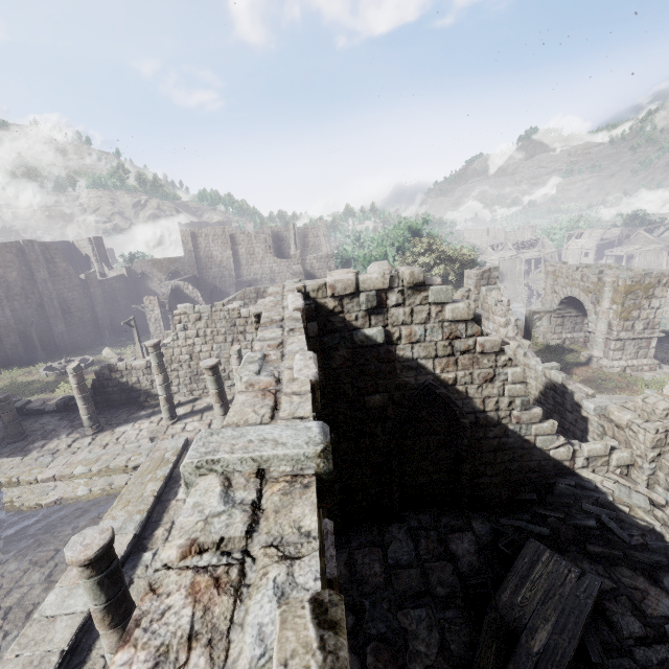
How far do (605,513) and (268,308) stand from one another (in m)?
9.74

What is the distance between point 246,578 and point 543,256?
94.6 meters

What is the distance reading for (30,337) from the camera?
35375 millimetres

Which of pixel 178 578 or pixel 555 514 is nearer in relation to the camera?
pixel 178 578

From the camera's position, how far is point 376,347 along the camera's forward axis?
7.75 meters

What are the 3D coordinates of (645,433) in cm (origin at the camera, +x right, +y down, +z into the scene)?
(832, 264, 895)

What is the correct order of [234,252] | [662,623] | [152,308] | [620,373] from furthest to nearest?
[234,252] → [152,308] → [620,373] → [662,623]

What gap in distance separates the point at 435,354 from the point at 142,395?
1617 centimetres

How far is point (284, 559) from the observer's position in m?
1.23

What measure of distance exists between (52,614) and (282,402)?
31.2 ft

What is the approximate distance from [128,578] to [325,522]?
834 cm

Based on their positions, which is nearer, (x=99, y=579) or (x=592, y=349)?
(x=99, y=579)

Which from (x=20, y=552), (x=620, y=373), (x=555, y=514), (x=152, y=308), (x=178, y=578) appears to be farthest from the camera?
(x=152, y=308)

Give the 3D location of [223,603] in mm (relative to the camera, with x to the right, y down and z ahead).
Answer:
(-363, 877, 1090)

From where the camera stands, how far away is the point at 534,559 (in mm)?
7379

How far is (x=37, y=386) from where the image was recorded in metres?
26.7

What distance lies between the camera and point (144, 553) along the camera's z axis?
356 inches

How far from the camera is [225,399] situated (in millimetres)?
11773

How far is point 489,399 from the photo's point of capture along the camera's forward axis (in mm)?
8492

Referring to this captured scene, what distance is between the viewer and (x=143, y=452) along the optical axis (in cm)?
1306

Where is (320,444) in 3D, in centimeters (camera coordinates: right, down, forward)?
(-8, 61, 185)

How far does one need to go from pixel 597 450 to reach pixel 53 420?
22.7 metres

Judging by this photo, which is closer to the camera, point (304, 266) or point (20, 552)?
point (20, 552)
